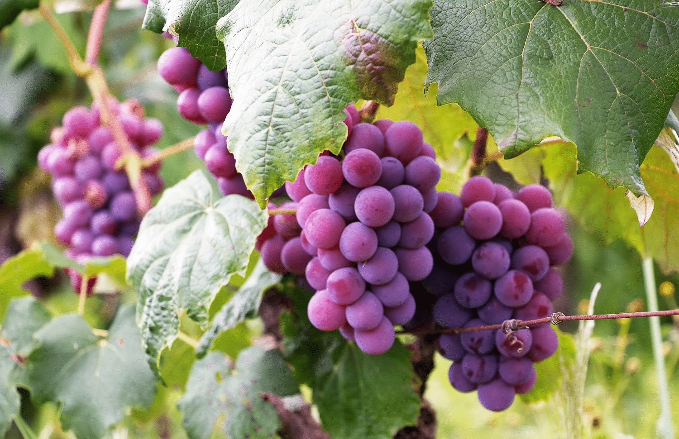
- the grape bunch at (363, 230) how wide
- 2.8 inches.
- what length is the purple grape at (376, 338)
- 0.7 inches.
- Estimate the distance from the camera to the purple grape at (376, 338).
- 14.1 inches.
- Estimate how far from the lens the grape bunch at (363, 230) is.
- 13.6 inches.
- How far does the camera sit from the grape leaf at (188, 256)?
- 14.8 inches.
